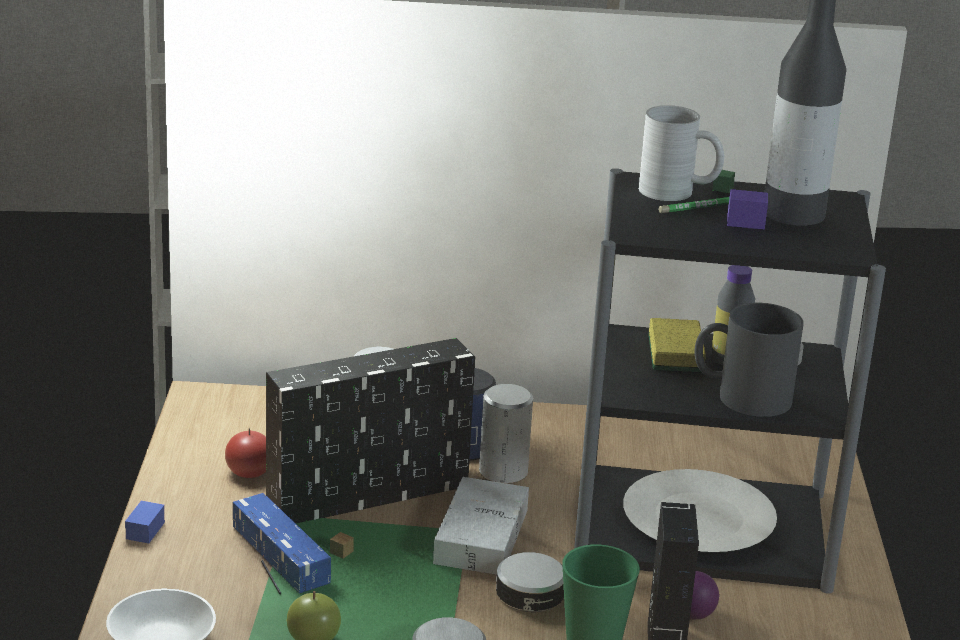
Operator: camera to the box at (673, 572) distance pls
Robot: 2.14 meters
Operator: In this picture, how far from the camera is the cube at (724, 181)?
Robot: 2.33 meters
Operator: Is the pencil at (694, 205) in excess of 0.93 meters from the lens? (Y/N)
Robot: Y
Operator: Let me know the depth of the mug at (674, 153).
Robot: 2.28 meters
